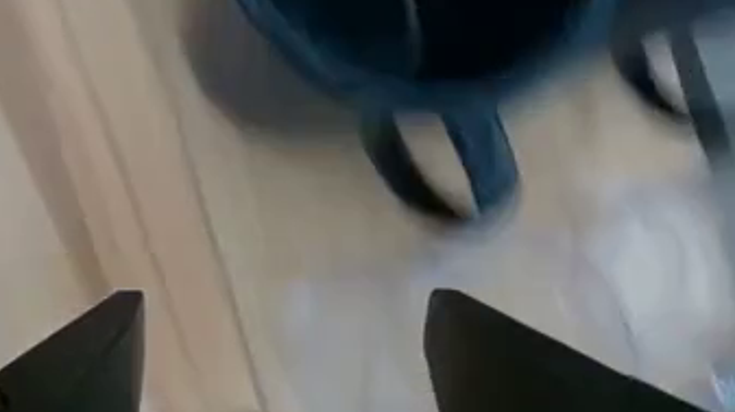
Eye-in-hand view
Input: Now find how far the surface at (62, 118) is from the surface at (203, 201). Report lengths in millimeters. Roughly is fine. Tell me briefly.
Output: 86 mm or so.
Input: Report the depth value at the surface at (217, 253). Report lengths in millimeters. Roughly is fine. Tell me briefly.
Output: Around 373 mm.
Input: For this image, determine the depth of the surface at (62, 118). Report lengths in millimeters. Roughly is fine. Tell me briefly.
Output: 344 mm or so.
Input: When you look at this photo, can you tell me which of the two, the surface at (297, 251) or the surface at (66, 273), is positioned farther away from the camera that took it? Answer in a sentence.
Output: The surface at (297, 251) lies farther out.
